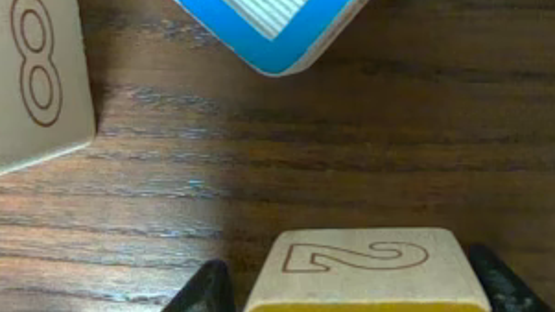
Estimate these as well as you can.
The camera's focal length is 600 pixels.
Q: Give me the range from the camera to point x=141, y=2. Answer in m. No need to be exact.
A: approximately 0.10 metres
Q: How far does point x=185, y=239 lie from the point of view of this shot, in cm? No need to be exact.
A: approximately 10 centimetres
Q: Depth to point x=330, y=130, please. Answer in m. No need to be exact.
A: approximately 0.10 metres
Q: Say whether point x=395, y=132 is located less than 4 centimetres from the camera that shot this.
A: no
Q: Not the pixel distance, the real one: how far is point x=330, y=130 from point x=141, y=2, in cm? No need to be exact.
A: approximately 4 centimetres
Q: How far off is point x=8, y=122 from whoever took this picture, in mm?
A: approximately 79 millimetres
